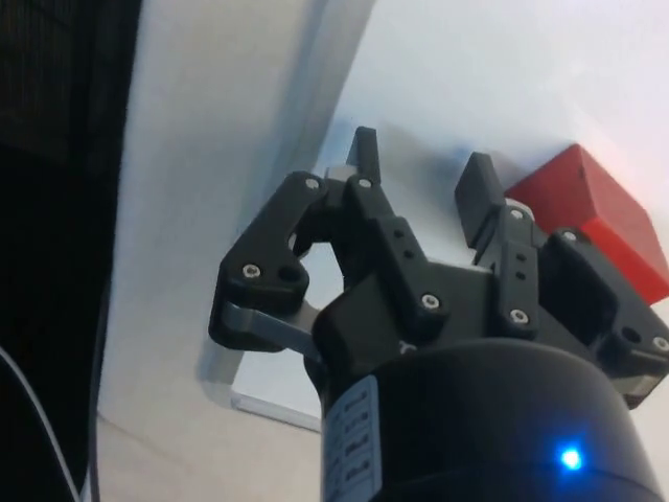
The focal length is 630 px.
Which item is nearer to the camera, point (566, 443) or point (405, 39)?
point (566, 443)

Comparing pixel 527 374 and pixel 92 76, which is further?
pixel 92 76

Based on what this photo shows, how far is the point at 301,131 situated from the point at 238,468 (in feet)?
1.015

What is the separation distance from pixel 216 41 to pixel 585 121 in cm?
15.0

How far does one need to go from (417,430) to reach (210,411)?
1.167 feet

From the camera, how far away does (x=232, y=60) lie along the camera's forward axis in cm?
26.0

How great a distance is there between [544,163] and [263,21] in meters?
0.128

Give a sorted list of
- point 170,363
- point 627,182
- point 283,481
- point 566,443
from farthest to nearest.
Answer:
point 283,481 → point 170,363 → point 627,182 → point 566,443

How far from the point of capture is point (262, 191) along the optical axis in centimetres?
30.3

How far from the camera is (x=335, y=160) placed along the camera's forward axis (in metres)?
0.280

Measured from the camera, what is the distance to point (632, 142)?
0.255 m

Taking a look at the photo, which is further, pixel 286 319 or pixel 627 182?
pixel 627 182

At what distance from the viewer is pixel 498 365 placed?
0.115 meters

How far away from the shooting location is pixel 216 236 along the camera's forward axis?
0.328 metres

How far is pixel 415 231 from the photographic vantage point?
0.987 feet

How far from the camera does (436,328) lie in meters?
0.140

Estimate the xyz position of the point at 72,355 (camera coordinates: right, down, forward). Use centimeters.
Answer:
(-47.3, 16.6, 114.8)

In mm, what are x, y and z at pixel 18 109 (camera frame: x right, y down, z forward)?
(-598, -288, 1206)

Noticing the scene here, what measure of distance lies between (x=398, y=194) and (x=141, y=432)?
0.296m

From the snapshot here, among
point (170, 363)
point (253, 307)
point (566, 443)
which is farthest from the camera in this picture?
point (170, 363)

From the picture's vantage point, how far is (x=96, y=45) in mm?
1087

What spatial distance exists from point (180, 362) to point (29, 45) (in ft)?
3.078

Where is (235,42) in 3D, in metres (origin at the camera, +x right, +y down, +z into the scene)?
(-0.040, -0.088, 0.255)
